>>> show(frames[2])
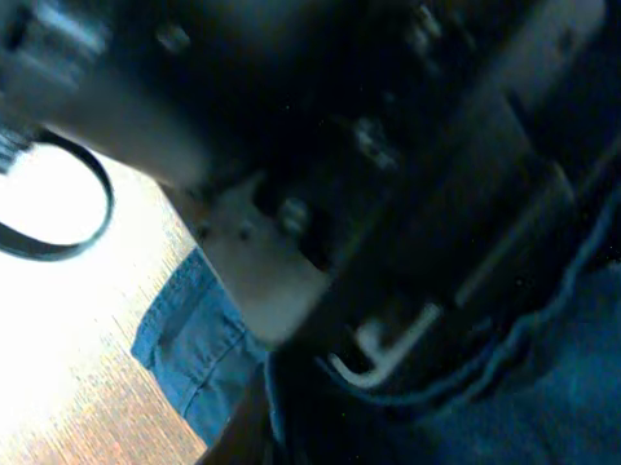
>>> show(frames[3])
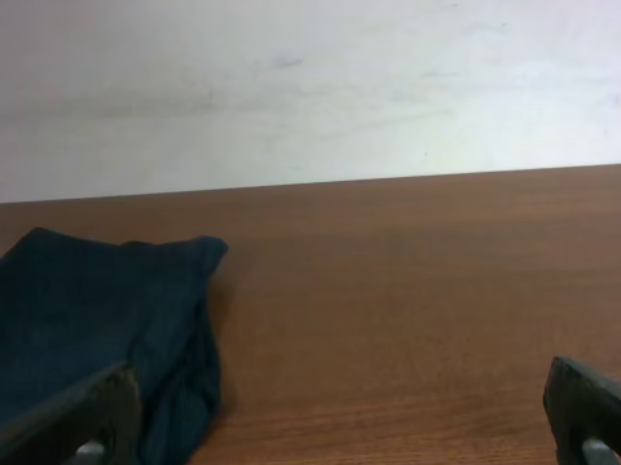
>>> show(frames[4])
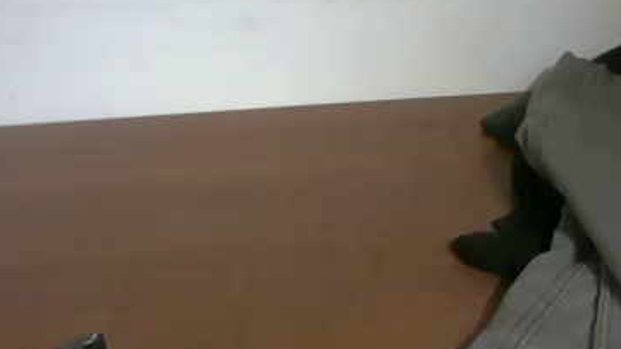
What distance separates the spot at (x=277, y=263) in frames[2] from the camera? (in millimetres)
61
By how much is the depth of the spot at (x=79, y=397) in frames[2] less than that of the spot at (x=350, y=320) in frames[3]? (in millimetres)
155
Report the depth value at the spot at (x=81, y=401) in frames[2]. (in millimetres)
208
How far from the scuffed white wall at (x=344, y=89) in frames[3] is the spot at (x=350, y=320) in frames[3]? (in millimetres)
329
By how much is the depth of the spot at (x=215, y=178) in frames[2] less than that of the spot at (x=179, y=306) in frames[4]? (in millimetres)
300
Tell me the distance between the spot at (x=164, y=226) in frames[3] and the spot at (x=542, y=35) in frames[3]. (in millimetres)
543
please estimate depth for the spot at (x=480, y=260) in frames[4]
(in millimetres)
366
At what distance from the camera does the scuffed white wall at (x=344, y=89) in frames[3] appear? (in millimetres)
557
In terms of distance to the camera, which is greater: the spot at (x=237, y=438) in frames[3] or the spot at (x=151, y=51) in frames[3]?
spot at (x=151, y=51) in frames[3]
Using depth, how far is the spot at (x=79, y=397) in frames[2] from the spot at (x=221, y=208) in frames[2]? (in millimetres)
192
